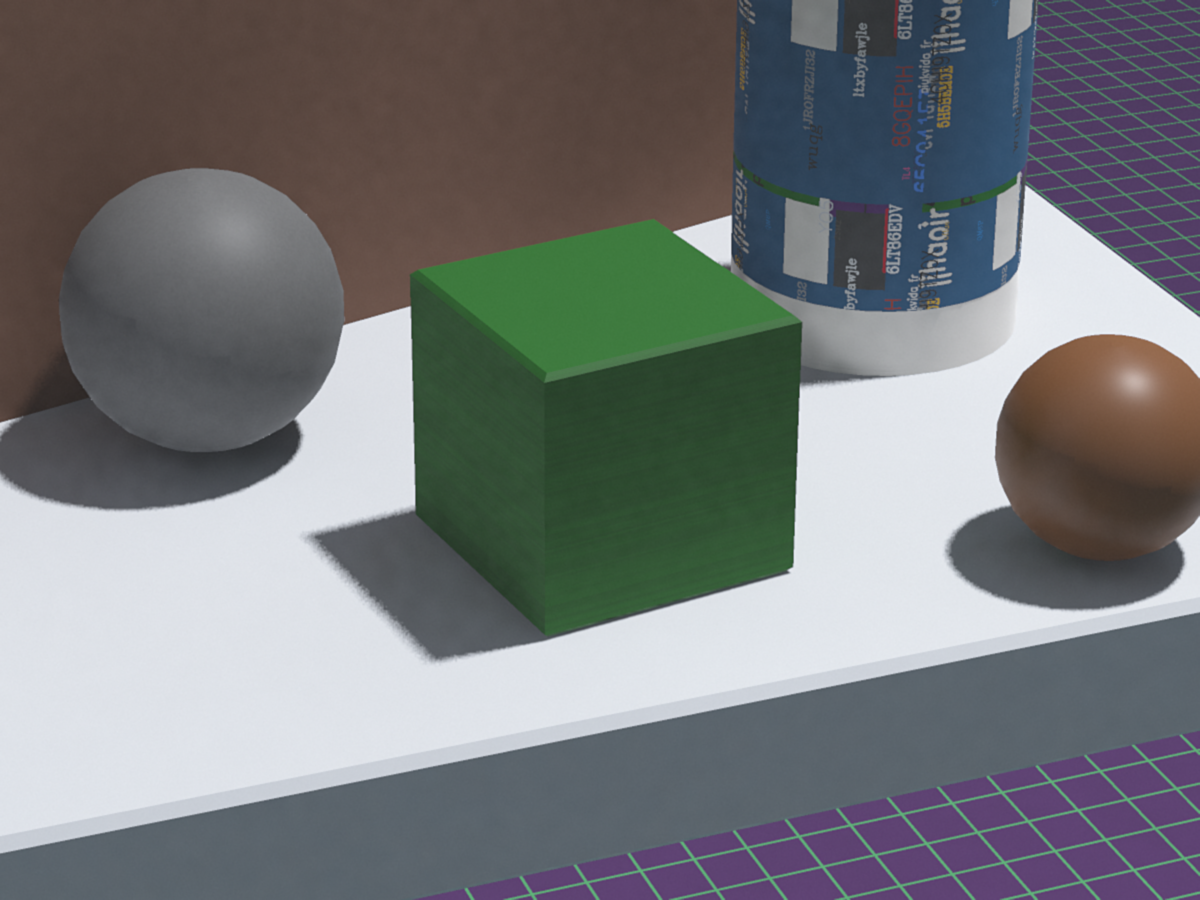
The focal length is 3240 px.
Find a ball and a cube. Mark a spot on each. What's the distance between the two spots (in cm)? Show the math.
Ball: pixel (1103, 447), depth ~ 59.2 cm
Cube: pixel (605, 423), depth ~ 57.7 cm
Gap across the image ~ 9.1 cm
Depth gap = 59.2 - 57.7 = 1.5 cm
Straight-line distance = sqrt(gap across the image**2 + depth gap**2) = sqrt(9.1**2 + 1.5**2) = 9.2 cm
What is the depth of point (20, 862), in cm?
53.4
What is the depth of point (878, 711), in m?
0.587
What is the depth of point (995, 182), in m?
0.680
